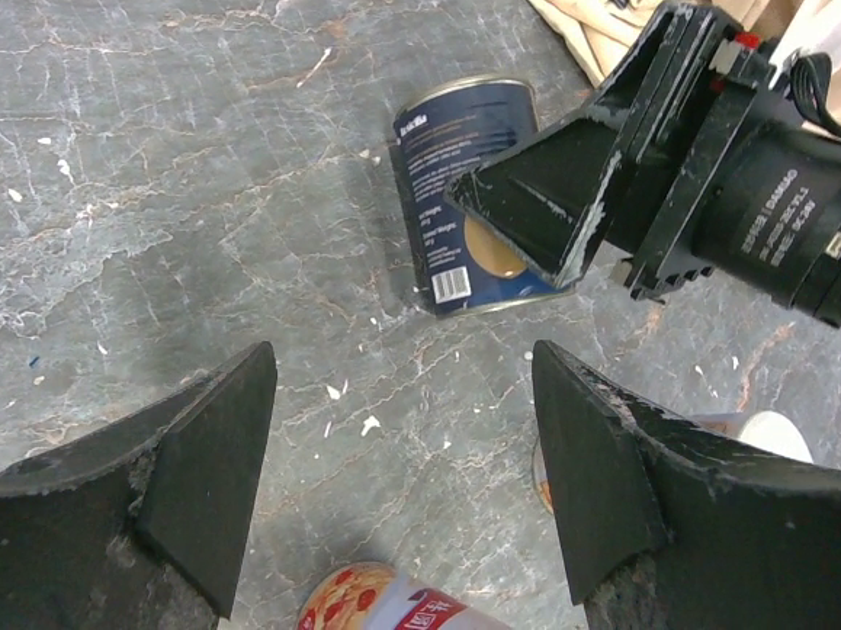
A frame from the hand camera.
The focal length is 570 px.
Prompt: What is the lateral distance, with direction, from the gripper tips to the dark can seen at (474, 118)? Answer in inches. Positive means right.
Response: 1.3

Prompt: What's the remaining forward stroke to the dark can seen at (474, 118)? Answer in inches.
Response: 5.6

Prompt: Tell me the sideways distance I'd have to cover to line up with the tall can seen at (366, 594). Answer in inches. Positive means right.
Response: -0.6

